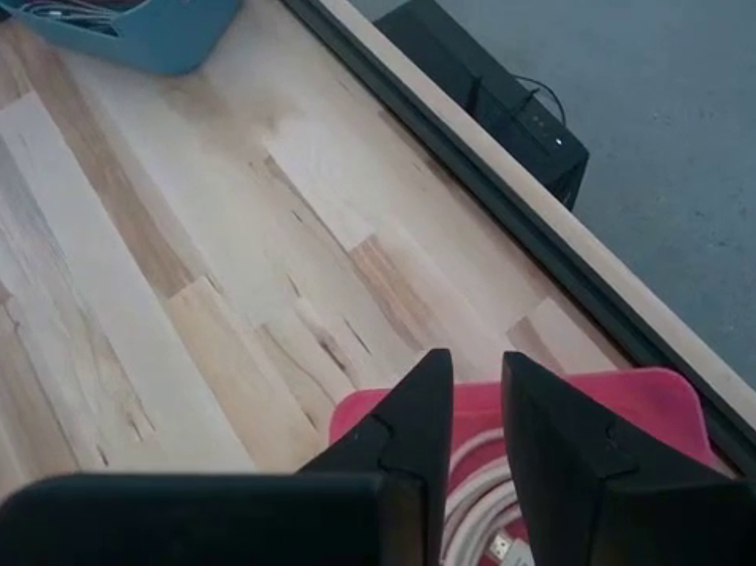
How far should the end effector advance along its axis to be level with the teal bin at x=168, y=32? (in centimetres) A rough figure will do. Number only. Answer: 36
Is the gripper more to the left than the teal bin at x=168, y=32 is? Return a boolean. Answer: False
